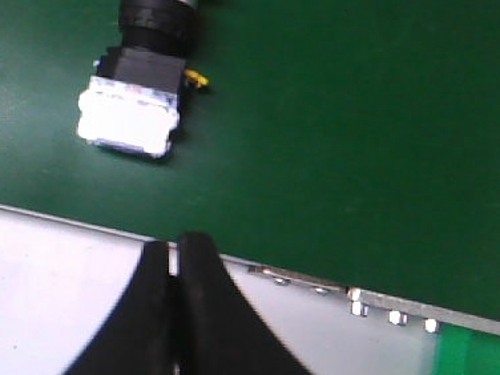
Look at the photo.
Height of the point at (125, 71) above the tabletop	8.3cm
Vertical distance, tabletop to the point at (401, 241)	6.9cm
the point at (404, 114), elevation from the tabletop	6.9cm
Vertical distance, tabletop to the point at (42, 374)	0.0cm
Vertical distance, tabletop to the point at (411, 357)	0.0cm
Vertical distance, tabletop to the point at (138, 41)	8.3cm
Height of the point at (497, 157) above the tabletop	6.9cm
